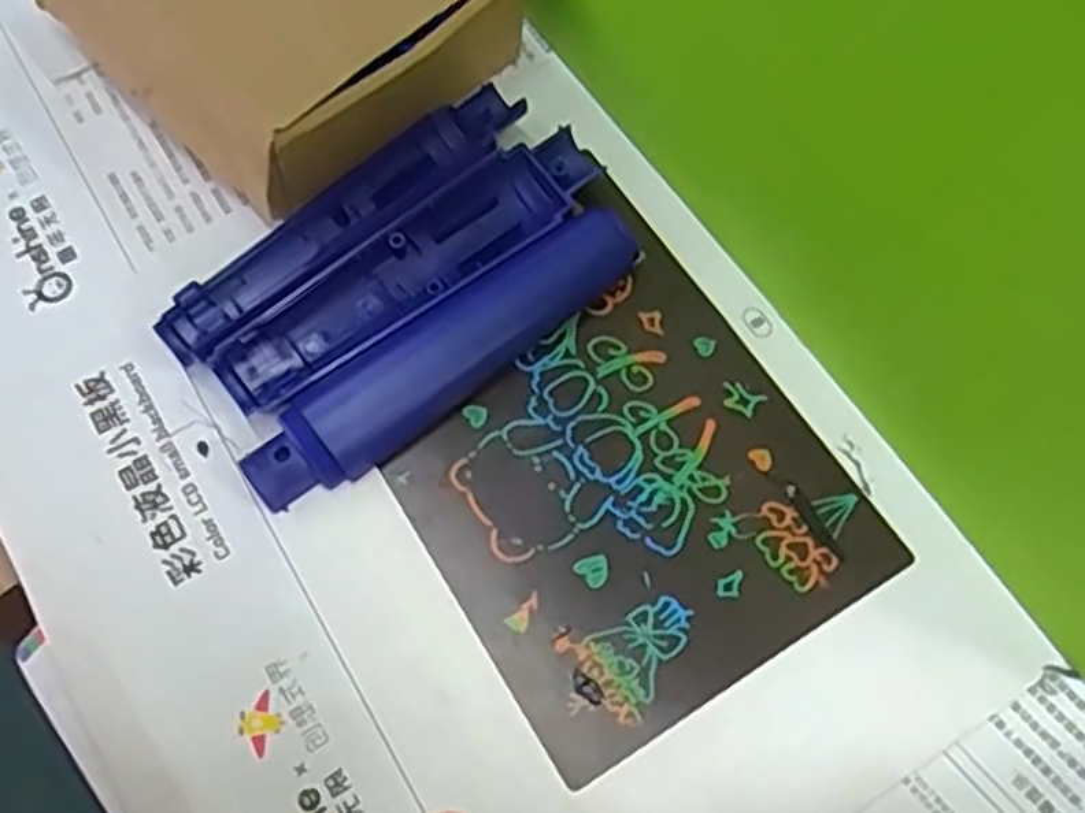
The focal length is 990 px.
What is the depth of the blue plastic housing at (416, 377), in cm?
37.7
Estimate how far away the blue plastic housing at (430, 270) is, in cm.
38.5
